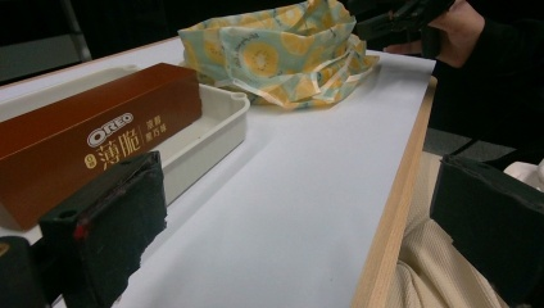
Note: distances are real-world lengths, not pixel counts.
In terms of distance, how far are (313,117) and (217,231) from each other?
18.6 centimetres

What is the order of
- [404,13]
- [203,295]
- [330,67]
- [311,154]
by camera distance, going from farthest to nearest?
[330,67] → [404,13] → [311,154] → [203,295]

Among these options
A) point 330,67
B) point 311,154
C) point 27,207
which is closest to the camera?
point 27,207

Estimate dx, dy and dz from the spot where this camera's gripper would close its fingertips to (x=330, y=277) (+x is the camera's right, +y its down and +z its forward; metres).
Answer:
(0.025, 0.068, 0.053)

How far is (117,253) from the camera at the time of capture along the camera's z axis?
0.219ft

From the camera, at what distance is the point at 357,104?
355 millimetres

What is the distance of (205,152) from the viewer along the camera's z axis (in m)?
0.230

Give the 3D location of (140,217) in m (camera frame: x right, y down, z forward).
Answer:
(-0.036, 0.018, 0.076)

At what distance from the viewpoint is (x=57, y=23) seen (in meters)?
1.505

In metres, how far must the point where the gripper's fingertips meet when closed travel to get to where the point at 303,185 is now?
0.122

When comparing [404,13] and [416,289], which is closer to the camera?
[416,289]

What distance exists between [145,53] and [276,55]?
0.319 metres

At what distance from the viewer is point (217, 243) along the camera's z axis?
7.27 inches

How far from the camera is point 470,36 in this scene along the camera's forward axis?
0.372 metres

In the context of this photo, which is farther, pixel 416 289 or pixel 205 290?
pixel 416 289

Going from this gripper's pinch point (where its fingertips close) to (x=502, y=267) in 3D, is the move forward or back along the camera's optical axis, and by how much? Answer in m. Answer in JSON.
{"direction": "back", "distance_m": 0.042}

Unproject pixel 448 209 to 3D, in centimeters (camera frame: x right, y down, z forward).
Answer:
(5.5, 1.8, 8.6)

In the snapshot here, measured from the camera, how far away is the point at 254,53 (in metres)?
0.320

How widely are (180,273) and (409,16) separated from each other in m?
0.369

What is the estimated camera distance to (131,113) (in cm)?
23.0

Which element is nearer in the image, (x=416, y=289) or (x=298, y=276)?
(x=298, y=276)

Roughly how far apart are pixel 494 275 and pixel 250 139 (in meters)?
0.233

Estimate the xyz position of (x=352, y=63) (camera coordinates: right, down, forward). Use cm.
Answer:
(12.4, -13.7, 42.3)

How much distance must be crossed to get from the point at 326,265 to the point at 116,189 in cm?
14.1

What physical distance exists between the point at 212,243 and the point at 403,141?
0.216 metres

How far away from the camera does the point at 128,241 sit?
0.234 feet

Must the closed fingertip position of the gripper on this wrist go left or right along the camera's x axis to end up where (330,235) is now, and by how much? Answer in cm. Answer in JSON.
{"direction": "right", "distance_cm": 3.0}
